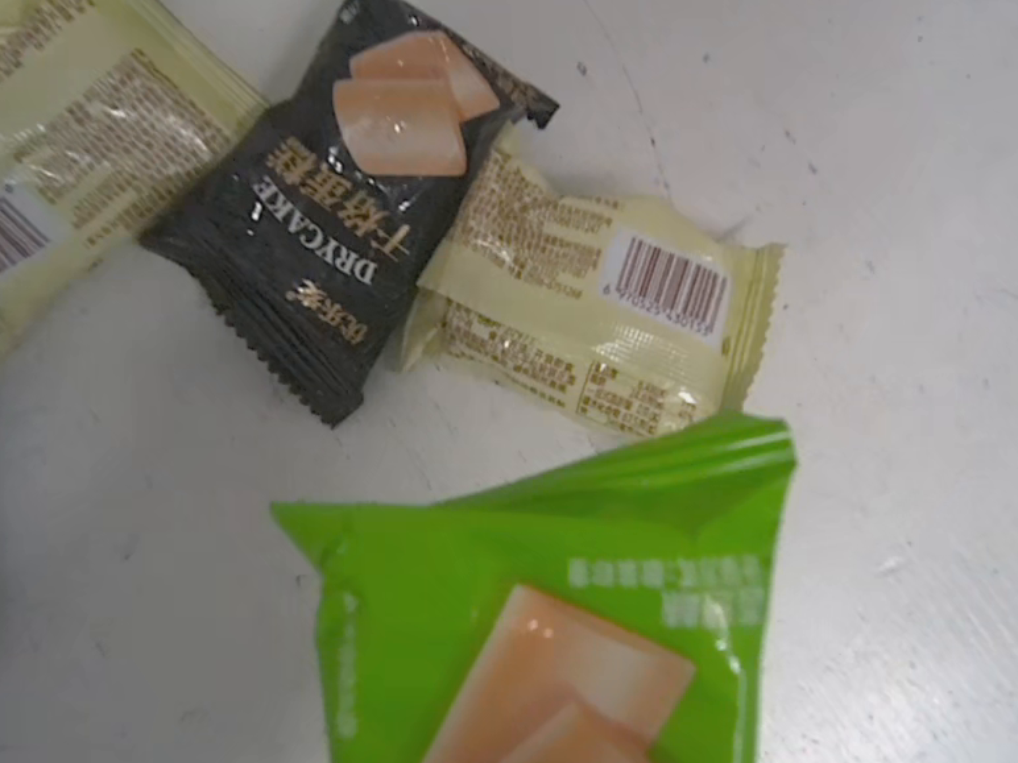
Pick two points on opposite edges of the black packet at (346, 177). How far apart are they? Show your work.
Physical size: about 7.6 cm
Opposite edges: (240, 336), (448, 27)
Size in the image = sqrt((448 - 240)^2 + (336 - 27)^2) = 372 px
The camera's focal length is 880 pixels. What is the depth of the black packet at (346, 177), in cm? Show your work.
Depth = focal length * physical size / size in the image = 880 * 7.6 / 372 = 18.0 cm
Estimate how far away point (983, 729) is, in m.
0.201
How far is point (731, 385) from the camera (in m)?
0.181
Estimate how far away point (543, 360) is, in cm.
18.4
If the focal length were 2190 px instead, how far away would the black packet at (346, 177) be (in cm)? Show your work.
Depth = focal length * physical size / size in the image = 2190 * 7.6 / 372 = 44.7 cm
